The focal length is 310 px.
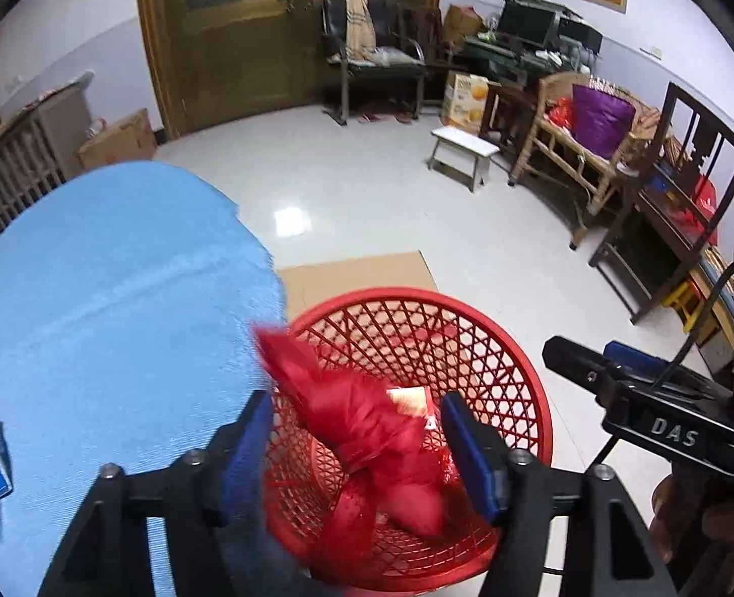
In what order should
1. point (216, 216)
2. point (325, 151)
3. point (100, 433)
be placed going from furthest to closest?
1. point (325, 151)
2. point (216, 216)
3. point (100, 433)

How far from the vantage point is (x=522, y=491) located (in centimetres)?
5.7

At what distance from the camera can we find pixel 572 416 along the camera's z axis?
2.497 ft

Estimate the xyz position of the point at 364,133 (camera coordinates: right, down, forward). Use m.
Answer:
(-0.006, -1.064, 1.803)

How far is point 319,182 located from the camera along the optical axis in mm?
1415

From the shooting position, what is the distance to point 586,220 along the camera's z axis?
1.174 meters

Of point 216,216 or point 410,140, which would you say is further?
point 410,140

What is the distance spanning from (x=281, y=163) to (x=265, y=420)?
169.4cm

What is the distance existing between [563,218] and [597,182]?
0.342 metres

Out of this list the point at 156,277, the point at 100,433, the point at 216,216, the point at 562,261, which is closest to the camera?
the point at 100,433

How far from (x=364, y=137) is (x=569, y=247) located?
134.5 centimetres

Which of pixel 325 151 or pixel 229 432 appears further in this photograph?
pixel 325 151

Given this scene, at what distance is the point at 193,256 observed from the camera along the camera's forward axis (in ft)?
0.759

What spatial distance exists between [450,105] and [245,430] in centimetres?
236.1

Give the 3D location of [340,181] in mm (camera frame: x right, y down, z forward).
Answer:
(-122, -565, 1422)

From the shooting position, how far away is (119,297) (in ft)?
0.662

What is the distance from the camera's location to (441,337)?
302 millimetres

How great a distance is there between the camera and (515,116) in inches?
63.90

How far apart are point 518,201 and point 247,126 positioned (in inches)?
74.81

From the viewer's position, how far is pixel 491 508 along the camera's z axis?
5.9 cm

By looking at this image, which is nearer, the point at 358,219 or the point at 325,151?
the point at 358,219

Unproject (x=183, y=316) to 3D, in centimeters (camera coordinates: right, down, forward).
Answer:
(-13.2, 1.2, 19.4)

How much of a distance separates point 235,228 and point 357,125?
6.484 ft
